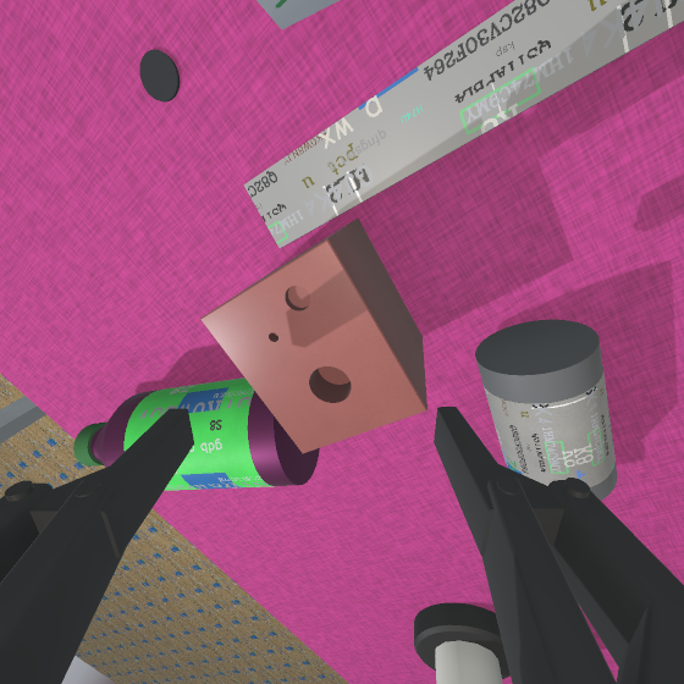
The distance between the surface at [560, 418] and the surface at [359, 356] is 9.4 centimetres.
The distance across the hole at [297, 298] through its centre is 1.0 centimetres.
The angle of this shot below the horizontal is 62 deg.
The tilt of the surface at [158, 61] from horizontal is 0 deg.
